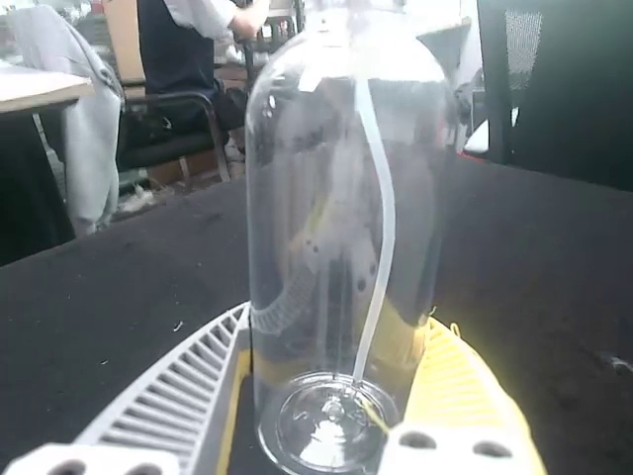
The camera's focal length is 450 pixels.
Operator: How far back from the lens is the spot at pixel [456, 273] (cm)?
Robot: 29.0
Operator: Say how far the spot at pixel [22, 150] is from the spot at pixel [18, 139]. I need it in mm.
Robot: 31
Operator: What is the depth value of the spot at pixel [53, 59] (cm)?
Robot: 131.1
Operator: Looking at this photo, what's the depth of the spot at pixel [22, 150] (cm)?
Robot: 113.1
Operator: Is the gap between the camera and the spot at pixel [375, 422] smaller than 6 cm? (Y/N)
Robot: N
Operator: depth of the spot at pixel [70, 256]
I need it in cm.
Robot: 33.7
